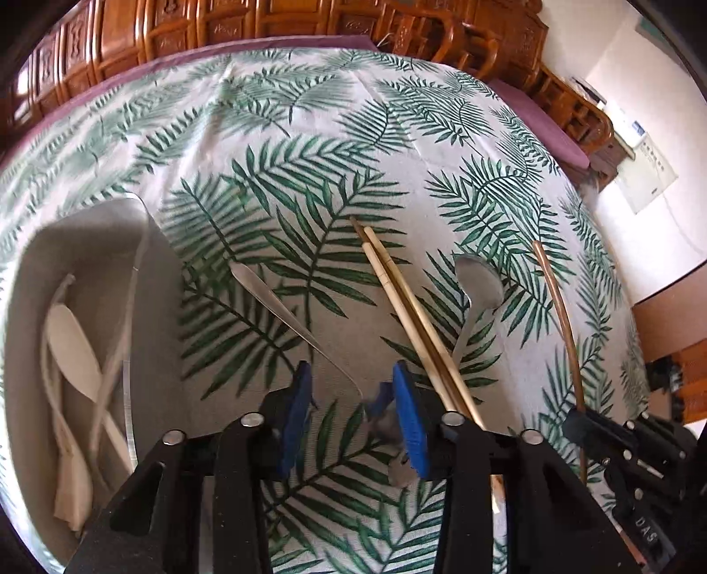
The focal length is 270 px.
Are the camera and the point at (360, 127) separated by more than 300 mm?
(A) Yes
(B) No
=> B
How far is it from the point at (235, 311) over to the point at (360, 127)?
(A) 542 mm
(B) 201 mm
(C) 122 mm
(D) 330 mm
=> B
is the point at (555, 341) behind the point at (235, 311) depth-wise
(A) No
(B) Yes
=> B
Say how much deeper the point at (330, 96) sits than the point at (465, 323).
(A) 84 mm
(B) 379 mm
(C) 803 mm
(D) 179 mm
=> A
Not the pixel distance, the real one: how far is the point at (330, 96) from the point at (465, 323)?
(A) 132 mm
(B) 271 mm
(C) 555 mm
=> B
